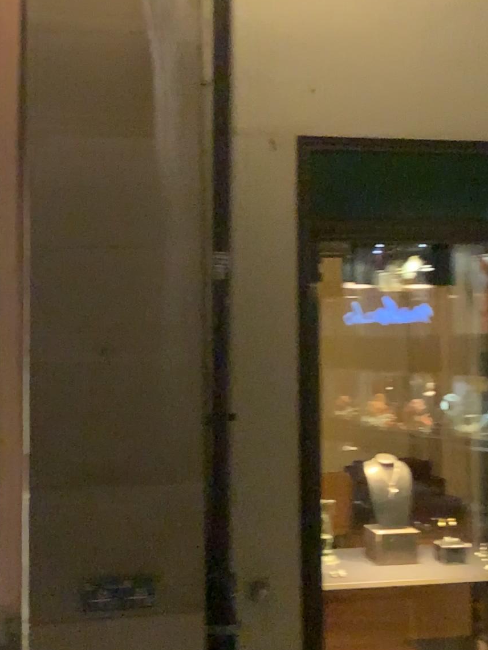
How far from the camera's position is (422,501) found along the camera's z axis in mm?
4734

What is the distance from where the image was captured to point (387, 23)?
4.00 meters

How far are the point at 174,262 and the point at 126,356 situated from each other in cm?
42

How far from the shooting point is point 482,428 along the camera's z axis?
15.8ft

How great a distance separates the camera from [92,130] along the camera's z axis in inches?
143

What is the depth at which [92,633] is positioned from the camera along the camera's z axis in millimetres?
3493

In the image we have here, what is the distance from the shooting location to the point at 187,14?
3722mm

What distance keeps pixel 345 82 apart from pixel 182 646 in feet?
8.03

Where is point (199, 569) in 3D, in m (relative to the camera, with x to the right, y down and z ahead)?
(-0.18, 0.98, 3.62)

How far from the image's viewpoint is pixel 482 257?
4184 mm

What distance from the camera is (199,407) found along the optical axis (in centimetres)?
365

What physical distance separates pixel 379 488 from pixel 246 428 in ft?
3.17

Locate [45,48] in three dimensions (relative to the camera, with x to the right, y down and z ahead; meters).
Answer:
(-0.79, -1.10, 3.60)

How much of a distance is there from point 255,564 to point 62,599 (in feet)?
2.70

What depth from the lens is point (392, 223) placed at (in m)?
4.01

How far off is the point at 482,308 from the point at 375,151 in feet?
4.22

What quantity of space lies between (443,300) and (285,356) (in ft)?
4.42

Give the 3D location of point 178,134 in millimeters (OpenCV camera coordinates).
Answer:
(-268, -782, 3704)
